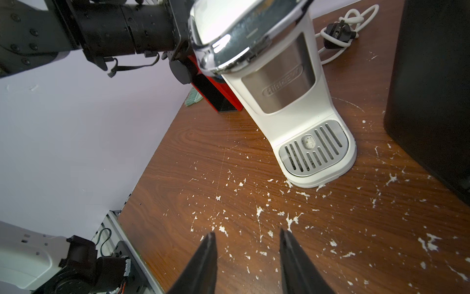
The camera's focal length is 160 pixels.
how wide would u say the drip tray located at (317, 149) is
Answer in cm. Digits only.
6.5
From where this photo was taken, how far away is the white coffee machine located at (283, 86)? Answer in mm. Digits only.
184
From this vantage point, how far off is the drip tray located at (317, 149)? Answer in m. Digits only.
0.253
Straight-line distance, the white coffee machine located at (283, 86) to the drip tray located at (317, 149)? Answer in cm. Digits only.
11.9
